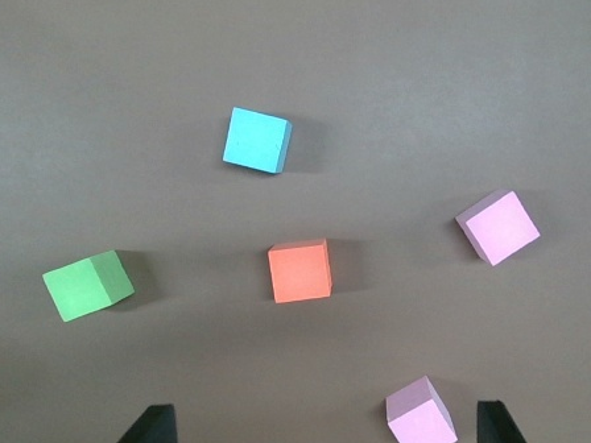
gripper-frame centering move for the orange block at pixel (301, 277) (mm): left by 52, then down by 46
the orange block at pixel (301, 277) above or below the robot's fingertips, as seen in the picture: above
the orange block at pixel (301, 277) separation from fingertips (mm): 405
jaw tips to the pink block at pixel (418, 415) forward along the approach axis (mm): 392
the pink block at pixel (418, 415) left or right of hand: right
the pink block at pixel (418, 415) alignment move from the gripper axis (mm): right by 79, then down by 205
